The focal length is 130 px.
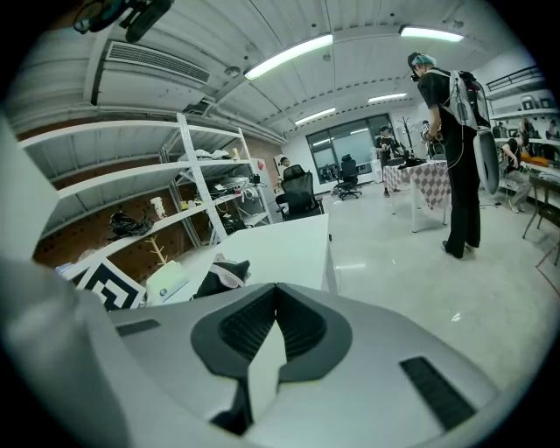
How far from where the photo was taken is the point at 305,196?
195.7cm

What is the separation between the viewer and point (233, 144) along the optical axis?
2650mm

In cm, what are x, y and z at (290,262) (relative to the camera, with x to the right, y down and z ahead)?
(3.5, 12.1, 36.2)

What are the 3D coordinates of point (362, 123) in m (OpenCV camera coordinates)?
(3.227, -3.673, 3.854)

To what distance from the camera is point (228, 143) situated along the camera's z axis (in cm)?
184.9

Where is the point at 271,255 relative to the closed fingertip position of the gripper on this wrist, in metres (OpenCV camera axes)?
(-0.014, 0.066, 0.336)

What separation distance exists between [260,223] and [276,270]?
74.26 inches

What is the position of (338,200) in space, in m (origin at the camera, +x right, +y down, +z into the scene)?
(1.769, -0.572, 3.655)

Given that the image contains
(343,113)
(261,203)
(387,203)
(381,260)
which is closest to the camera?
(381,260)

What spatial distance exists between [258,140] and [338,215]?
10.426 ft

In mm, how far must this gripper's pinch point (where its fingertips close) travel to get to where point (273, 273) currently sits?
252

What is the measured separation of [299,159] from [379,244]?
15.209ft

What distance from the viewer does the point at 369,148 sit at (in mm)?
4092

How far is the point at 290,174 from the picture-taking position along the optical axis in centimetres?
197.1

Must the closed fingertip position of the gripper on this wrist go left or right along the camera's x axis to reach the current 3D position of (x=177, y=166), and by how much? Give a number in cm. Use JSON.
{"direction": "left", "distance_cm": 84.7}

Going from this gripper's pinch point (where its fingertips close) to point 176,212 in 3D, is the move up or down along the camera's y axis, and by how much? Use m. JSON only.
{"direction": "up", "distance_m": 0.152}

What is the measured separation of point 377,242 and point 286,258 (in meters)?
1.611

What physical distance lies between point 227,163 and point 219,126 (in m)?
1.591

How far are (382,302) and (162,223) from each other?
176.6 centimetres

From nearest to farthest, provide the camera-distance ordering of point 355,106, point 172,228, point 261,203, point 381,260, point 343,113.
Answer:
point 381,260 < point 172,228 < point 261,203 < point 355,106 < point 343,113

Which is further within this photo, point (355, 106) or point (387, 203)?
point (355, 106)

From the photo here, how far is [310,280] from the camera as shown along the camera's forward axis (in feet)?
0.889

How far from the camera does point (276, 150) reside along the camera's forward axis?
4684mm

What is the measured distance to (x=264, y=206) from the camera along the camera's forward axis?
2.072 m

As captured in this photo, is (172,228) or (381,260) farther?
(172,228)

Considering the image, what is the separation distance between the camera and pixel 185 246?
4.769 ft

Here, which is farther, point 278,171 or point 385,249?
point 278,171
